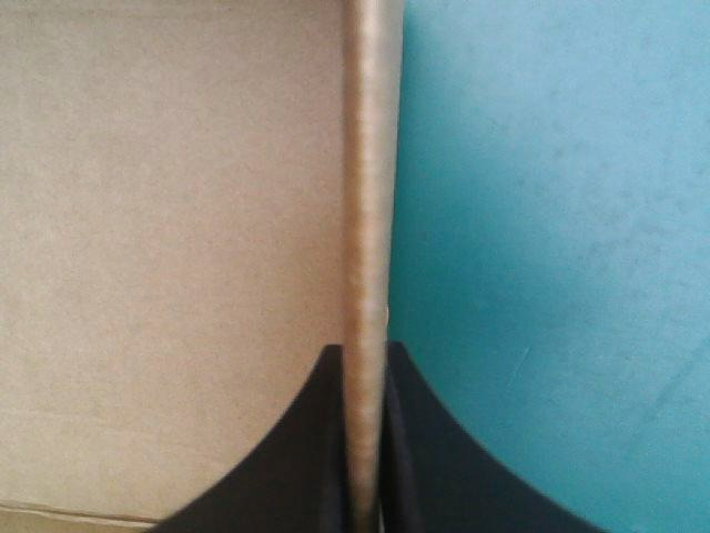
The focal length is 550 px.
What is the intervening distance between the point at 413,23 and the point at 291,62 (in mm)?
41

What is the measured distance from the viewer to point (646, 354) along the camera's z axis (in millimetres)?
172

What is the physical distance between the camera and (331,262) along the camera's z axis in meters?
0.177

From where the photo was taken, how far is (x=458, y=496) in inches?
2.60

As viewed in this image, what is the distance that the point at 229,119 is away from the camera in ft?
0.564

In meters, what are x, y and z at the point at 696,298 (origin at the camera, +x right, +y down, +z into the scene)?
(0.103, 0.017, 0.167)

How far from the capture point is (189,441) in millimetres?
200

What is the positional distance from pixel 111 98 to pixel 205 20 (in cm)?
4.0

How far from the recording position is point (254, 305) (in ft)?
0.604

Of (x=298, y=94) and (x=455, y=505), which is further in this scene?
(x=298, y=94)

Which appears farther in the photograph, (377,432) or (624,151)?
(624,151)

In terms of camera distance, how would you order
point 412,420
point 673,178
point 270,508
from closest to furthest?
point 270,508
point 412,420
point 673,178

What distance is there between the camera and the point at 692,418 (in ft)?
0.562

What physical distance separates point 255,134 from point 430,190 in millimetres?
59

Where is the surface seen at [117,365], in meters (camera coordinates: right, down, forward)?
(-0.085, 0.045, 0.197)

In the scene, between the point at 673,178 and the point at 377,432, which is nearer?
the point at 377,432

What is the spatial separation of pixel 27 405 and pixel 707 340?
235mm

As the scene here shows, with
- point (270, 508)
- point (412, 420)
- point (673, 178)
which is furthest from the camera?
point (673, 178)

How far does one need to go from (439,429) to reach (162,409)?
144 mm

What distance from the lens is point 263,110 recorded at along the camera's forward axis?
17.0 centimetres

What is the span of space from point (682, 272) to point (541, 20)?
0.285 feet

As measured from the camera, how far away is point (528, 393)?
18.2cm

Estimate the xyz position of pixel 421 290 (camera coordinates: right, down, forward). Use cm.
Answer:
(2.3, 1.7, 18.5)
